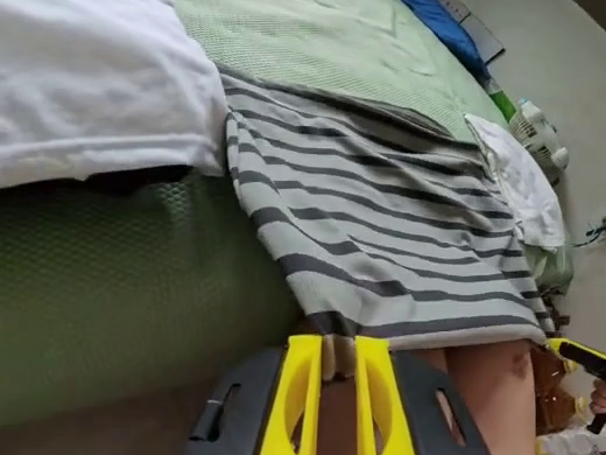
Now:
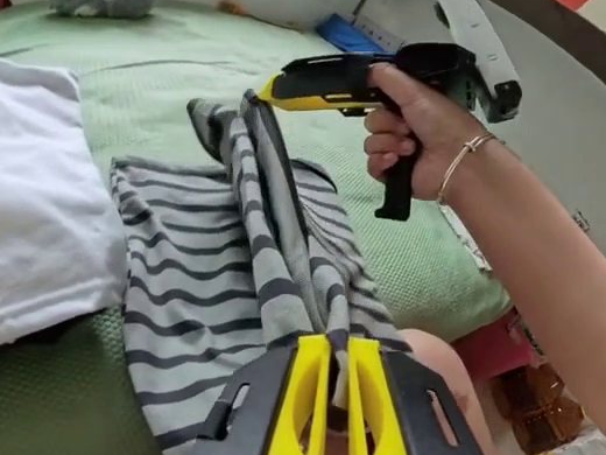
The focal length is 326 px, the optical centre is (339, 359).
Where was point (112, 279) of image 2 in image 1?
[209, 141]
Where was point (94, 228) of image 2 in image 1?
[199, 85]
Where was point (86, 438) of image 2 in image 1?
[134, 311]
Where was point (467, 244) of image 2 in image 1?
[511, 214]
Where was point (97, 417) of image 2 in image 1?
[151, 289]
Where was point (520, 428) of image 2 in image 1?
hidden
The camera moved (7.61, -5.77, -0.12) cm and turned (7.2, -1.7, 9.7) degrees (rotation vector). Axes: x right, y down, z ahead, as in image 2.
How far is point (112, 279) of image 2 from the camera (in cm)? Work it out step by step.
Match in image 1: (209, 141)
Lens distortion: too large to triangulate
Depth ≈ 24.5 cm
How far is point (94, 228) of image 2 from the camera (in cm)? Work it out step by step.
Match in image 1: (199, 85)
Lens distortion: too large to triangulate
Depth ≈ 23.0 cm
